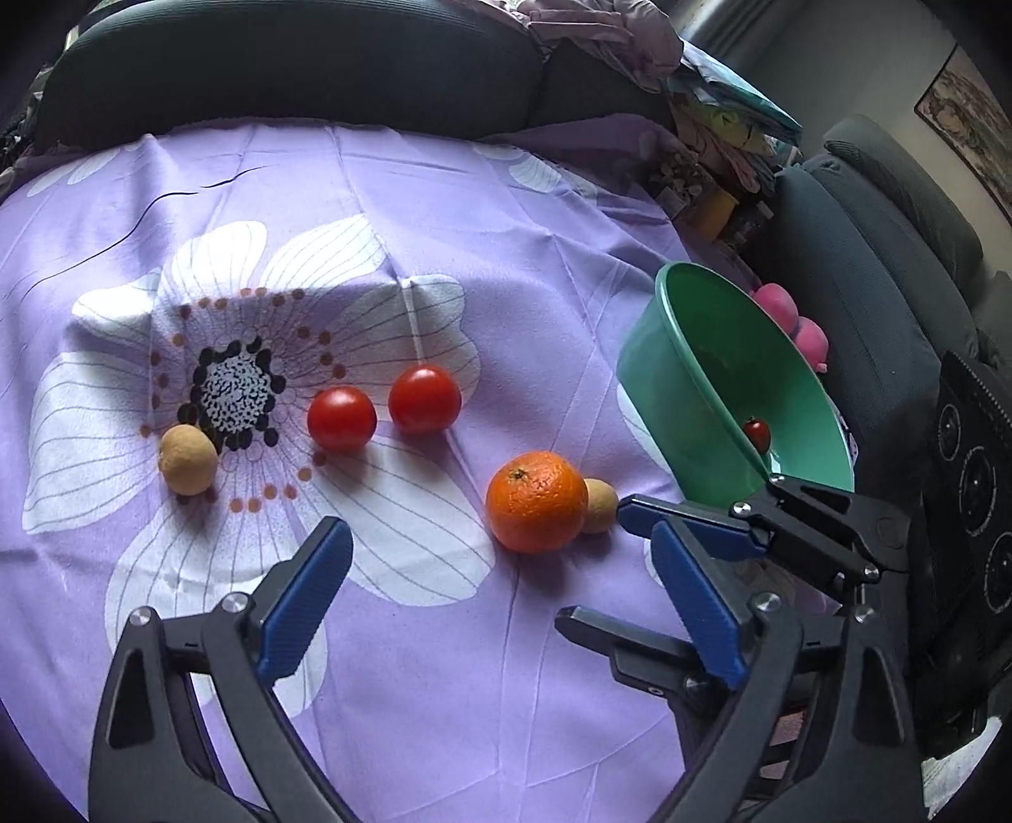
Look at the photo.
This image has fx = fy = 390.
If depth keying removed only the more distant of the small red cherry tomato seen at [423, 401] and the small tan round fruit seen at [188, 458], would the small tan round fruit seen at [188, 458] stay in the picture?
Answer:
Yes.
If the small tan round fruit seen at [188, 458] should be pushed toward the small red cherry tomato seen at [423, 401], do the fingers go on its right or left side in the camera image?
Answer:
Left.
